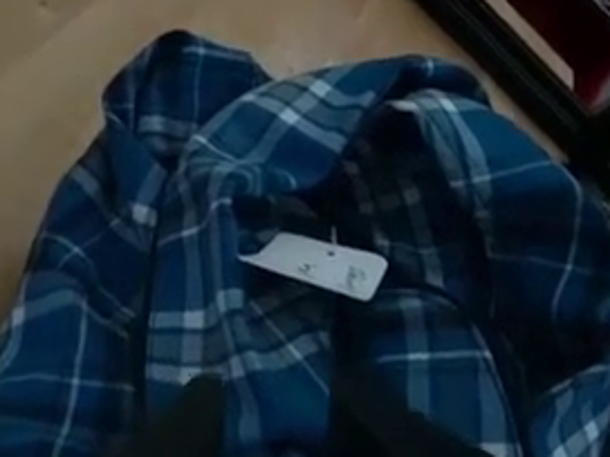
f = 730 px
further back: the spot at 481,384 or the spot at 555,343: the spot at 555,343
extra depth of the spot at 292,97 over the spot at 245,451: 6.8 centimetres
depth margin the spot at 557,274 over the spot at 259,397: 5.7 centimetres
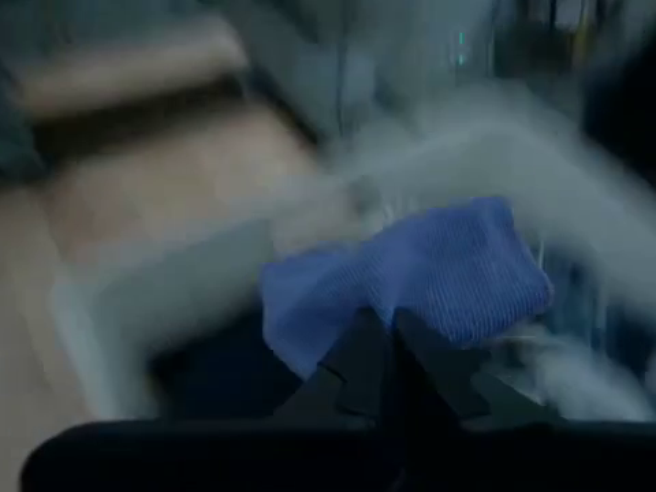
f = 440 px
further back: the spot at 71,120 or the spot at 485,294: the spot at 71,120
extra depth of the spot at 323,59 over the spot at 127,156: 127.8 centimetres
depth margin the spot at 209,93 over the spot at 444,164: 30.7 centimetres
